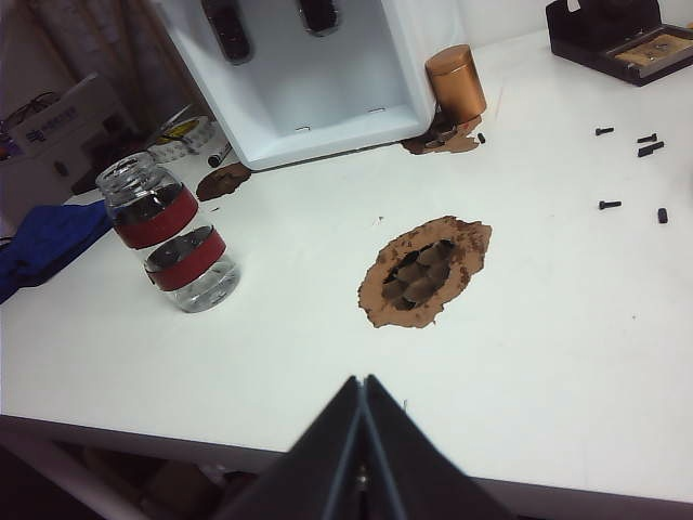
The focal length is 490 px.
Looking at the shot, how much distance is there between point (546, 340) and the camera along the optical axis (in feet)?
0.895

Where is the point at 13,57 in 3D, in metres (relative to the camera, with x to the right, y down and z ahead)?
(-1.556, -0.922, 2.253)

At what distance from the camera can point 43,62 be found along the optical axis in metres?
2.387

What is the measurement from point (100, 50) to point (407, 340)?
106.27 inches

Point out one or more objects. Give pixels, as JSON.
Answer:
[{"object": "water bottle", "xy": [171, 232]}]

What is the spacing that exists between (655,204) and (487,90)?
0.954 feet

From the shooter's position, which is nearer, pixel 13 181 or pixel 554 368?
pixel 554 368

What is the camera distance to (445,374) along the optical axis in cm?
28.0

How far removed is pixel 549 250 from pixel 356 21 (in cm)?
32.2

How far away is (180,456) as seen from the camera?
1.053 ft

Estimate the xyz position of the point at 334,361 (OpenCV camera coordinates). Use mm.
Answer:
(-12, 67, 321)

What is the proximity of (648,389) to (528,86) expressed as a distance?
400 mm

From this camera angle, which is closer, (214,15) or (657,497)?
(657,497)

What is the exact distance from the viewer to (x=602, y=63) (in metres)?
0.490

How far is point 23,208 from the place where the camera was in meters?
2.065

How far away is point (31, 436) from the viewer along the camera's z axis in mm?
423

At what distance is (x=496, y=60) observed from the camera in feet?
2.054

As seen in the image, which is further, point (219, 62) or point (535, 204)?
point (219, 62)
